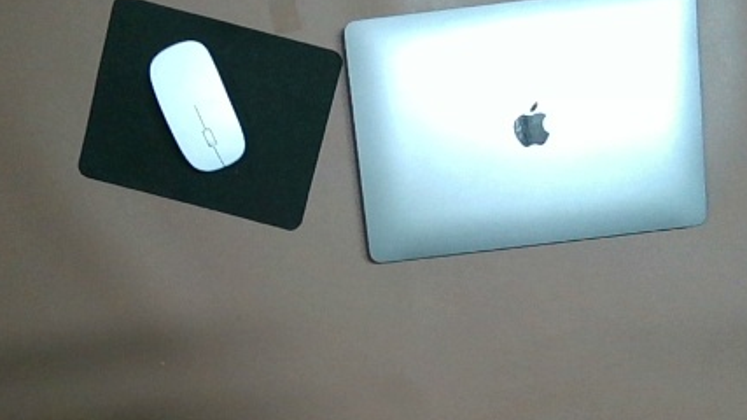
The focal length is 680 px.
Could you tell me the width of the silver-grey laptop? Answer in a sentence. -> It's about 0.21 metres across.
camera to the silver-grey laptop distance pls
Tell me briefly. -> 0.59 metres.
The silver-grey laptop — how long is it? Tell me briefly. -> Around 0.30 metres long.
